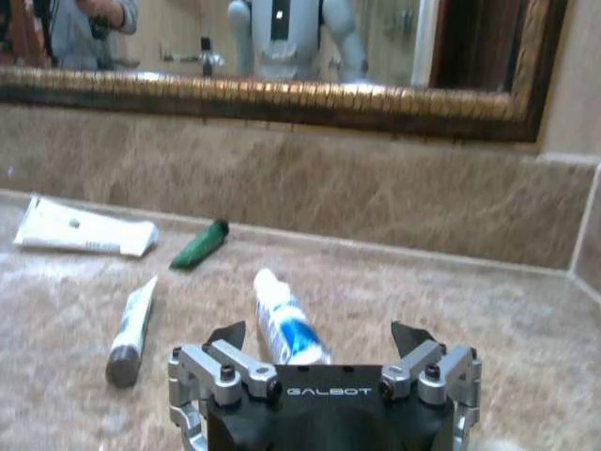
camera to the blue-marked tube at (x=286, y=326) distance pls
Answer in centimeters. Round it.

Depth: 24cm.

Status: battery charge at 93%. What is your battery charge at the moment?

My battery charge is at 93%.

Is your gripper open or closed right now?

My gripper is open, with its two fingers spread apart.

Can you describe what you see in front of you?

I see a brown, stone-look counter with several tubes lying on it, including white ones and a green one. Behind it, a mirror with an ornate gold and dark frame reflects part of a robot and a person. My own gripper is at the bottom of the view.

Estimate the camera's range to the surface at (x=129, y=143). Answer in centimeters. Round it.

The surface at (x=129, y=143) sits about 53cm away.

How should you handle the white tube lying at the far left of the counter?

I should grip it gently around the middle so I don't squeeze out anything that may be inside.

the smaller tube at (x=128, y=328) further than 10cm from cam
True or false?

true

